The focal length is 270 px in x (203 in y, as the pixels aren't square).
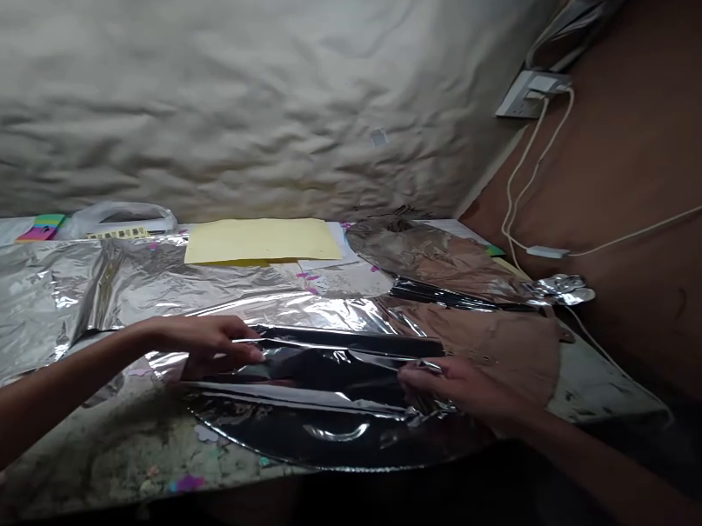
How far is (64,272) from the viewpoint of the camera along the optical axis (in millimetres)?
374

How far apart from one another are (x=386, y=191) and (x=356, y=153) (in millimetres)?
161

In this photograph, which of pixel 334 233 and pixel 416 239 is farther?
pixel 416 239

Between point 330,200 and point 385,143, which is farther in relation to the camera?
point 330,200

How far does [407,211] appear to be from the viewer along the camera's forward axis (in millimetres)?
782

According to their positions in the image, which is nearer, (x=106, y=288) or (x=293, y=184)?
(x=106, y=288)

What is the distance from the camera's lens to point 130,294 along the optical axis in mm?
386

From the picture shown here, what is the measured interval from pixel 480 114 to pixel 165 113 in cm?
59.5

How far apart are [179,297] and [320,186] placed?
0.427 meters

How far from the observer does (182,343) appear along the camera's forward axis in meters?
0.259

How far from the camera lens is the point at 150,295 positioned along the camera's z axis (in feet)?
1.306

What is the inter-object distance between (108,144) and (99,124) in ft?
0.131

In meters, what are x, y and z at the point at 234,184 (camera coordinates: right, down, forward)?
(-0.249, -0.227, 0.545)

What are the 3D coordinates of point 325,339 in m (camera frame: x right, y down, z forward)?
(-0.038, 0.147, 0.402)

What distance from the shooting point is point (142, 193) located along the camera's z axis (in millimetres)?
493

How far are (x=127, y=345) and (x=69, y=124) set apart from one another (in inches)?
19.76

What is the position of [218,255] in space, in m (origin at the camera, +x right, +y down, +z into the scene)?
(-0.263, -0.021, 0.504)

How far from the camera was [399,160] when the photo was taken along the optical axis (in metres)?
0.625

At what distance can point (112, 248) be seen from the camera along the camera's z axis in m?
0.447

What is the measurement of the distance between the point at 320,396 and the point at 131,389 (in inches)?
9.00

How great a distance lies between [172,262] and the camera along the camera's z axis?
0.477m
